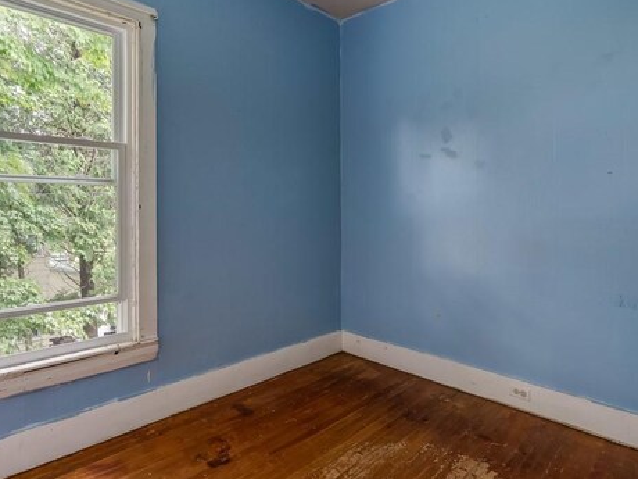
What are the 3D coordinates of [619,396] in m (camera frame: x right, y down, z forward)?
(1.52, 0.79, 2.04)

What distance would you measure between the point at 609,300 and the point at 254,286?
6.65 ft

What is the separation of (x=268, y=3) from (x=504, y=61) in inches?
62.0

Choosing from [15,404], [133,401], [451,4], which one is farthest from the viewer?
[451,4]

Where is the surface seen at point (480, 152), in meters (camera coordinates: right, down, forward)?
(1.01, -0.55, 2.46)

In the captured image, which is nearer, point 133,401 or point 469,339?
point 133,401

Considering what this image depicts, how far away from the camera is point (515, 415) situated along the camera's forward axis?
7.53 ft

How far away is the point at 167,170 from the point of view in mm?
2227

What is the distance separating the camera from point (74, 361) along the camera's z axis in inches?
75.6

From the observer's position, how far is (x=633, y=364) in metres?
2.00

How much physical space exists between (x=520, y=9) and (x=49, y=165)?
2.66 metres

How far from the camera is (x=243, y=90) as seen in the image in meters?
2.53

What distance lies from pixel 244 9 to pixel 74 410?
247cm

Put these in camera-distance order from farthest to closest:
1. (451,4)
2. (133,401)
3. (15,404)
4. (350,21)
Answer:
1. (350,21)
2. (451,4)
3. (133,401)
4. (15,404)

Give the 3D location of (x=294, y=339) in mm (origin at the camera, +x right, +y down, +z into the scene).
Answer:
(-178, 729, 2954)

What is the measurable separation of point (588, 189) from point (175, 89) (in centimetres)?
231

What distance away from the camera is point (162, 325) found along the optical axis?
2.25 meters

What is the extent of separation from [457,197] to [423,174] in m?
0.30

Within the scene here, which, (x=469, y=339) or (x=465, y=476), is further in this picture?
(x=469, y=339)

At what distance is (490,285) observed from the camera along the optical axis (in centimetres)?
247

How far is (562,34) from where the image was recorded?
2117 mm

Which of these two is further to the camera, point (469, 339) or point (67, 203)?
point (469, 339)

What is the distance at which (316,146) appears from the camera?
304cm
